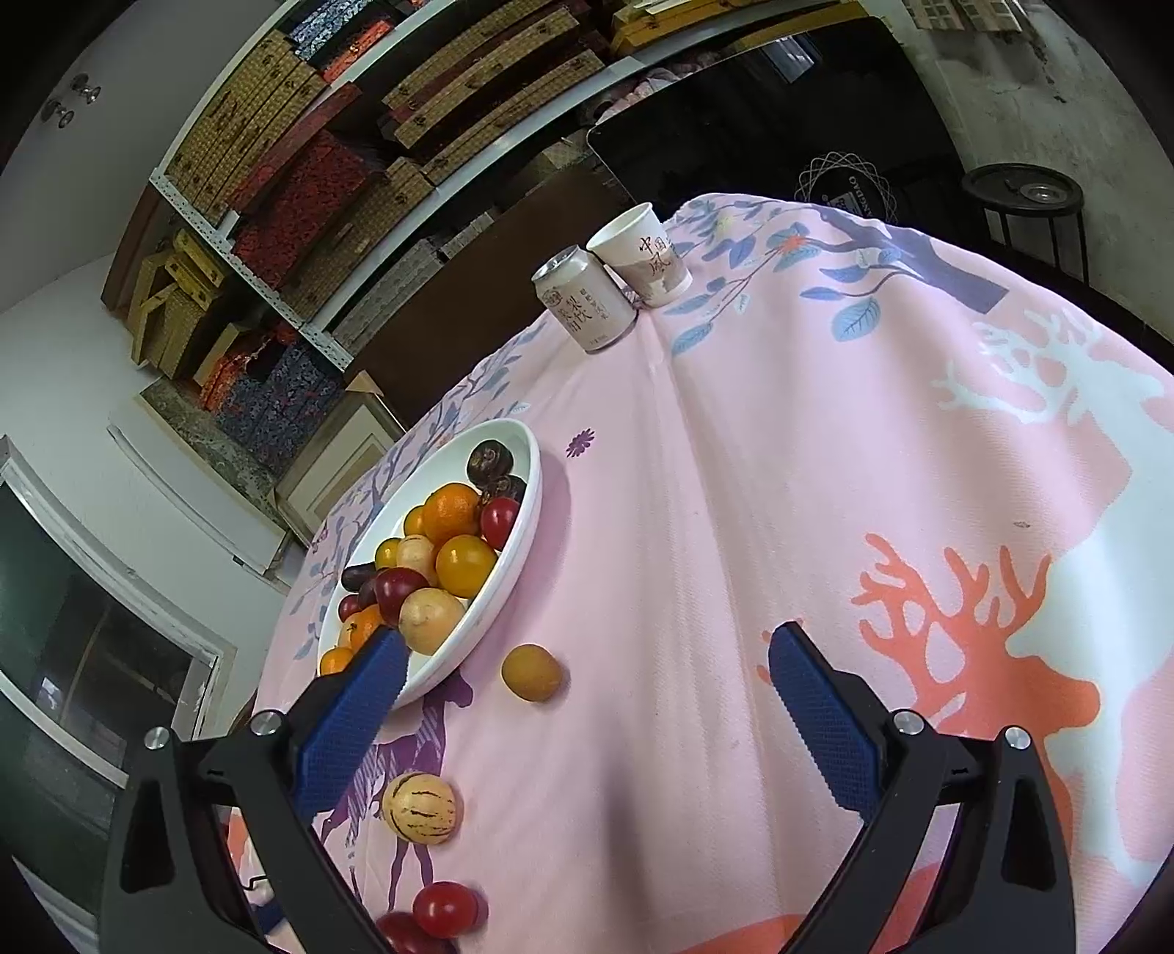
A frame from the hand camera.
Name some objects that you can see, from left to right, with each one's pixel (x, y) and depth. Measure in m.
1. patterned storage box: [329, 175]; 0.731 m
2. orange fruit: [334, 660]; 0.262 m
3. orange fruit: [358, 628]; 0.269 m
4. patterned storage box: [403, 186]; 0.858 m
5. orange fruit: [414, 521]; 0.333 m
6. brown round fruit: [428, 616]; 0.228 m
7. orange fruit: [452, 510]; 0.298 m
8. red tomato: [498, 517]; 0.255 m
9. brown round fruit: [530, 672]; 0.191 m
10. silver beverage can: [573, 284]; 0.359 m
11. white paper cup: [635, 244]; 0.340 m

